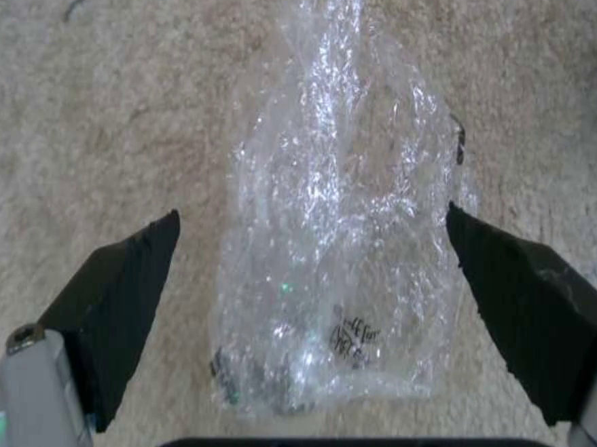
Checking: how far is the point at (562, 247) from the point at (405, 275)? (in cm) About 6.9 cm
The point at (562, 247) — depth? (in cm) About 14.8 cm
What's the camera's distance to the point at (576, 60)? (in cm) About 15.3 cm
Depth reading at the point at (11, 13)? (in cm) About 16.7 cm
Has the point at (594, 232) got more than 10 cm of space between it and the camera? Yes
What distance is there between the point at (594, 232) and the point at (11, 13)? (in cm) About 29.1 cm
